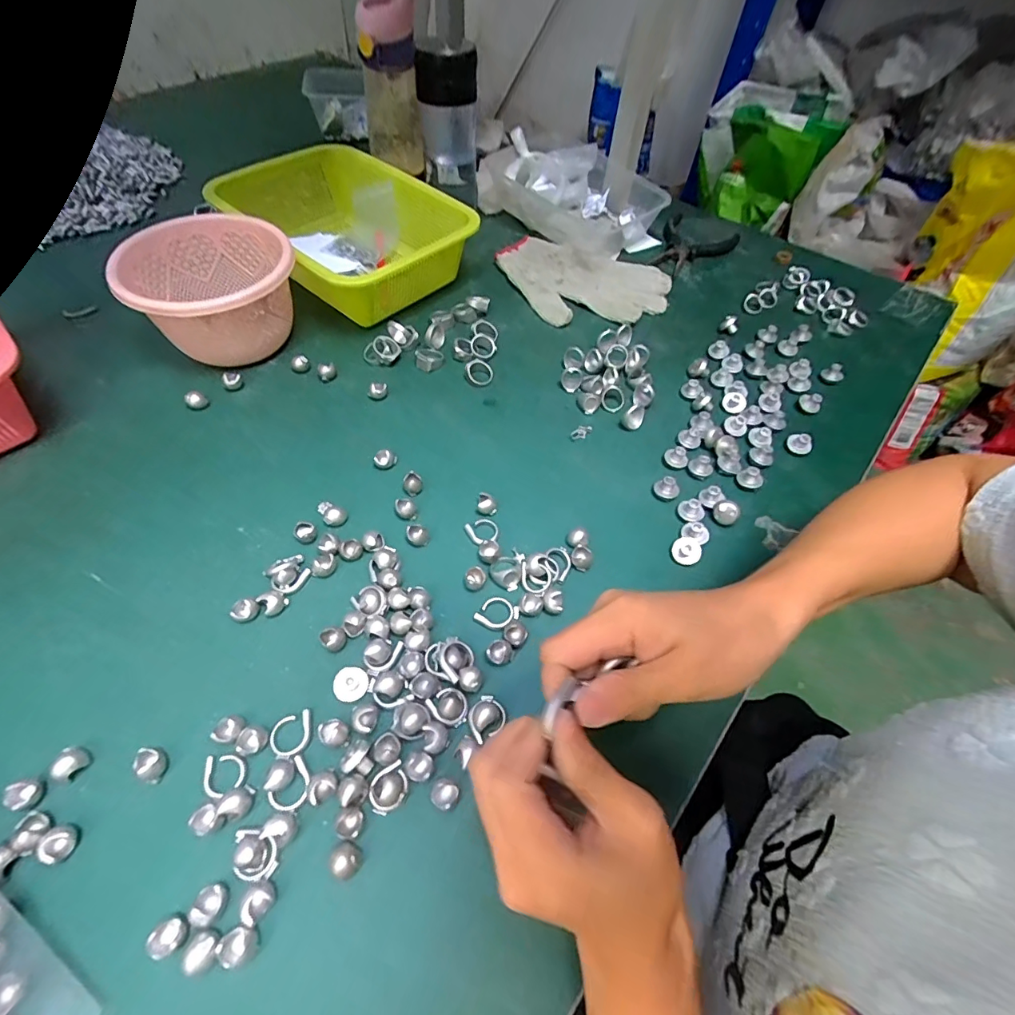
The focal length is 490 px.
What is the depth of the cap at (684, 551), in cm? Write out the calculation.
Edge pixels: (670, 551), (702, 551)
Real size parallel to the image plane: about 2.4 cm
Size in pixels = 702 - 670 = 32 px
Distance from the camera = focal length * real size / size in pixels = 490 * 2.4 / 32 = 36.8 cm
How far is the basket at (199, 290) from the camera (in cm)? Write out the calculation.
Edge pixels: (109, 290), (291, 290)
Real size parallel to the image plane: about 17.4 cm
Size in pixels = 291 - 109 = 182 px
Distance from the camera = focal length * real size / size in pixels = 490 * 17.4 / 182 = 46.8 cm
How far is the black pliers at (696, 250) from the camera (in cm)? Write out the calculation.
Edge pixels: (664, 225), (735, 248)
Real size parallel to the image plane: about 9.8 cm
Size in pixels = sqrt((735 - 664)^2 + (248 - 225)^2) = 75 px
Distance from the camera = focal length * real size / size in pixels = 490 * 9.8 / 75 = 64.0 cm
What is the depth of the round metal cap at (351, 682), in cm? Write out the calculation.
Edge pixels: (332, 684), (370, 684)
Real size parallel to the image plane: about 2.4 cm
Size in pixels = 370 - 332 = 38 px
Distance from the camera = focal length * real size / size in pixels = 490 * 2.4 / 38 = 30.9 cm
